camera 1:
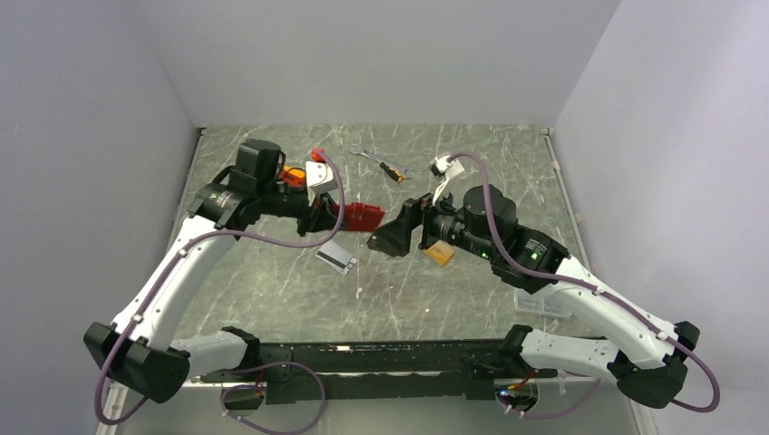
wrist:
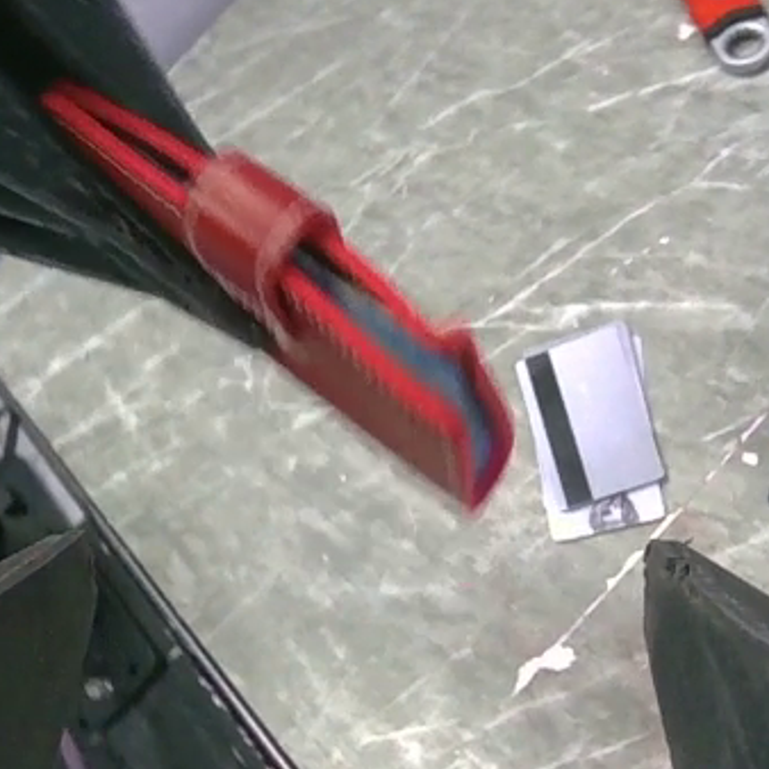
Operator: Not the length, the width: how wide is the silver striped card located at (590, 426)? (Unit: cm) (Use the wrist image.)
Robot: 5.5
